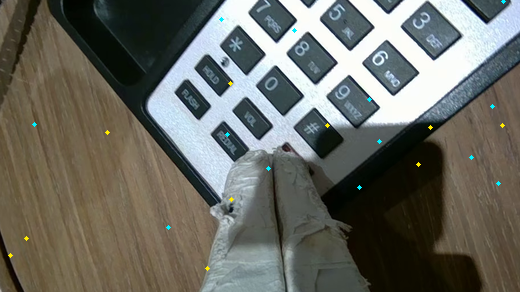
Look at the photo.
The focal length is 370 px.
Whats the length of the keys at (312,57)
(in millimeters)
About 14 mm.

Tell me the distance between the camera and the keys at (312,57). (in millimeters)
About 122 mm.

